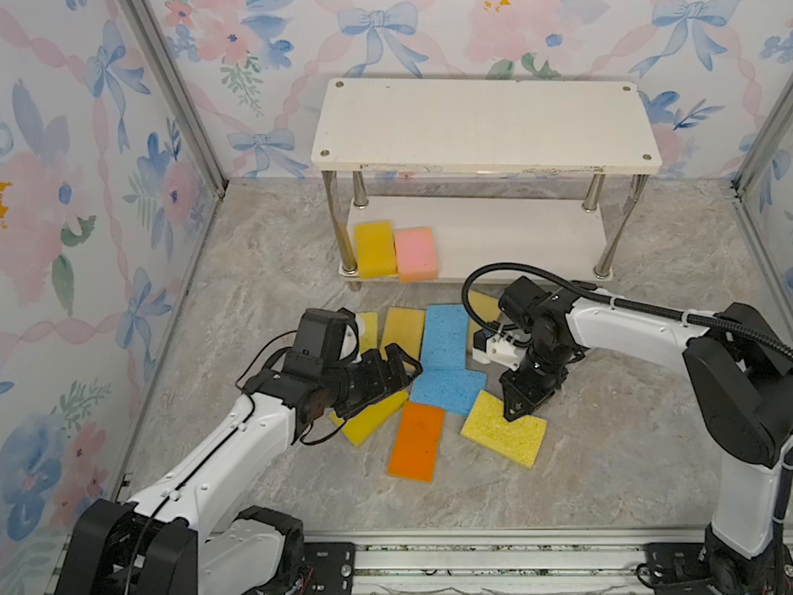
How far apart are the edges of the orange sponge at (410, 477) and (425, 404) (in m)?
0.11
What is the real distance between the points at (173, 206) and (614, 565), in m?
0.99
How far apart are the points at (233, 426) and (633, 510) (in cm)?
59.4
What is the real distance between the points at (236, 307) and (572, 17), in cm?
81.1
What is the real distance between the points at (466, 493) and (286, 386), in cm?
36.5
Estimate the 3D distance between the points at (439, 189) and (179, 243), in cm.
54.8
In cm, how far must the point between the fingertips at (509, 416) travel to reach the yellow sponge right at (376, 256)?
35.7
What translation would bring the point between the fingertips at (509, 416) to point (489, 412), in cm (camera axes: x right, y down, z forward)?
-3.2, -0.9, -0.6
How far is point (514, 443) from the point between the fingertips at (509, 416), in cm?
4.4
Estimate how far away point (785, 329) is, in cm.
102.2
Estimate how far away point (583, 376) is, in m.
0.95
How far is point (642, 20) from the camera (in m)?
0.98
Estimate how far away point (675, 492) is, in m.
0.83
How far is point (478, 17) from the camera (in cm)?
97.5
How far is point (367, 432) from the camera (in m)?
0.87
